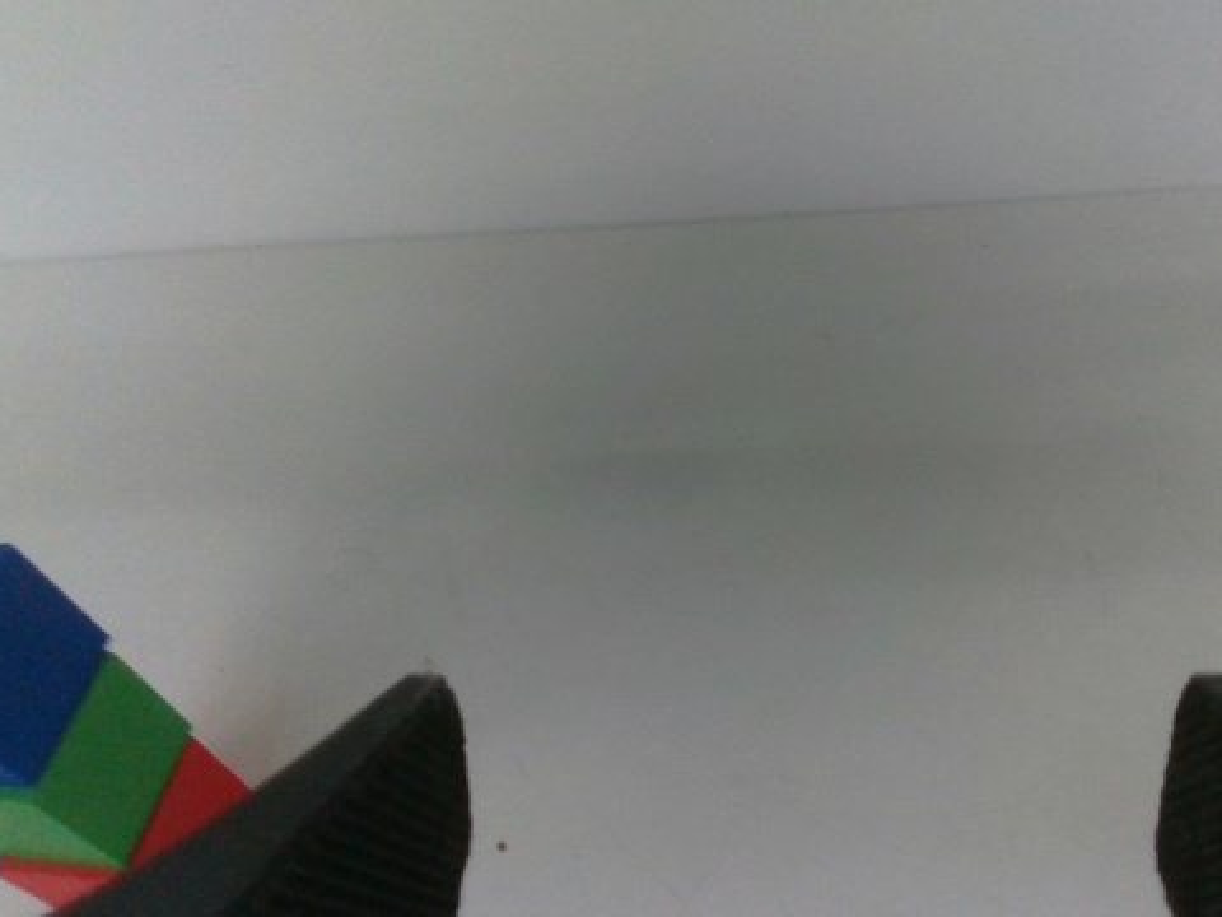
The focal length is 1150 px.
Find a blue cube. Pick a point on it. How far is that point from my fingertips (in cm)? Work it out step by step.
Where the fingertips would meet: pixel (807, 775), depth ≈ 11.9 cm
Blue cube: pixel (21, 640), depth ≈ 33.2 cm
Forward = object depth − fingertip depth = 33.2 − 11.9 = 21.3 cm
Right of the fingertips ≈ -21.3 cm
Down from the fingertips ≈ 1.9 cm
Straight-line distance = √(forward² + right² + down²) = √(21.3² + (-21.3)² + 1.9²) = 30.2 cm
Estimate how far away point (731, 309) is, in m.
0.588
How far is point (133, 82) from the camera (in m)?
0.597
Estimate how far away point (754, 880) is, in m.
0.392
